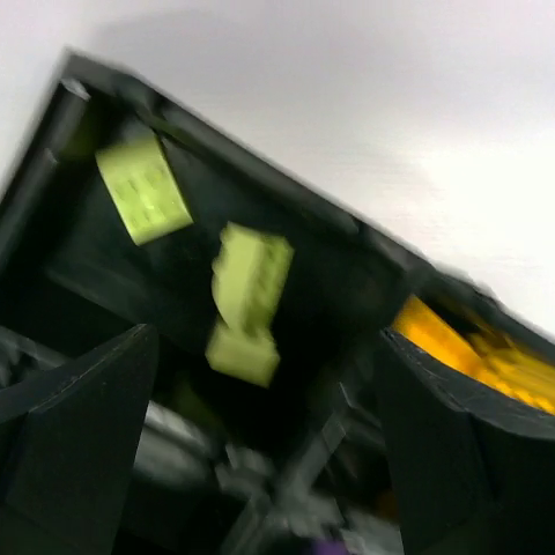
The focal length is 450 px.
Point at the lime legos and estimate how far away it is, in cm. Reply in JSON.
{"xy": [249, 272], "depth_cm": 22.0}
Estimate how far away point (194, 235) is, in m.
0.25
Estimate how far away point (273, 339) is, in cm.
26.2
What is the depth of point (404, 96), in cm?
24.7
